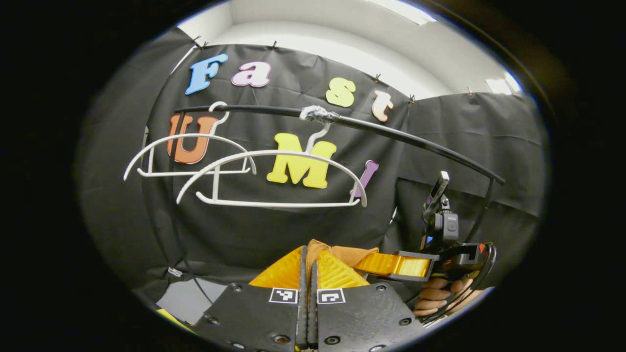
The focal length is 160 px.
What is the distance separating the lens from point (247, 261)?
29.78 inches

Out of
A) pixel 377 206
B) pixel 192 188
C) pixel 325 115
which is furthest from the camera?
pixel 377 206

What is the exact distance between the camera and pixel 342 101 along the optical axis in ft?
2.45

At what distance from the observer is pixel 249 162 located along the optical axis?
0.68 m

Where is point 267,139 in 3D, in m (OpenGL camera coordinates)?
(-0.215, 0.207, -0.697)

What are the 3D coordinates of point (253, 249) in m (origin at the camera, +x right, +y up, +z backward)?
(-0.339, -0.462, -0.747)

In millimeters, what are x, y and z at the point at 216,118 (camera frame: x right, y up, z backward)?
(-474, 331, -602)

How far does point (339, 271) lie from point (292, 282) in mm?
35

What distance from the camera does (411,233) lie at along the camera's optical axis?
68.0 centimetres

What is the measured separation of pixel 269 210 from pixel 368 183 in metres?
0.56

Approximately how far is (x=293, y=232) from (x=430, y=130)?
1.05 m

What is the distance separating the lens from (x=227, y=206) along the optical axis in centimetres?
66.0

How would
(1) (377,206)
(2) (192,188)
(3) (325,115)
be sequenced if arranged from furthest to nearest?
(1) (377,206)
(2) (192,188)
(3) (325,115)

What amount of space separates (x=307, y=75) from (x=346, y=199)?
0.82 m

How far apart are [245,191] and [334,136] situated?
53.7 centimetres

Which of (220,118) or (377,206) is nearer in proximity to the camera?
(220,118)

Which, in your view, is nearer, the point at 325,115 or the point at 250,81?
the point at 325,115

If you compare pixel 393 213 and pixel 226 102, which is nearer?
pixel 226 102

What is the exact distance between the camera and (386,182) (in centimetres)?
86.0

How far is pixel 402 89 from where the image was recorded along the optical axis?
2.758 ft

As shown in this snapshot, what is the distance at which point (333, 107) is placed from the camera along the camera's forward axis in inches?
29.34

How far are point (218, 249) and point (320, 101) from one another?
1.11 metres

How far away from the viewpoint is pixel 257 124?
2.205 feet
